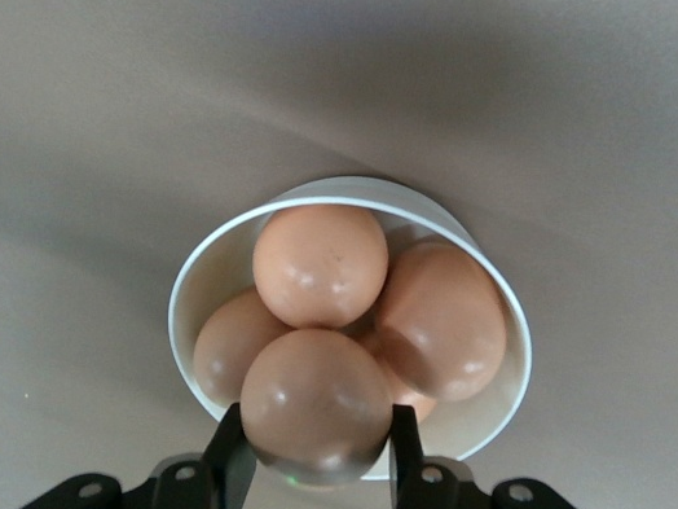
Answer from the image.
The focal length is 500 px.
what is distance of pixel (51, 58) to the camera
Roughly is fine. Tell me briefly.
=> About 177 mm.
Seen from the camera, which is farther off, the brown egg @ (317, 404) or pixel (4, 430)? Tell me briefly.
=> The farther one is pixel (4, 430).
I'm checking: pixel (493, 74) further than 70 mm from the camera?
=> yes
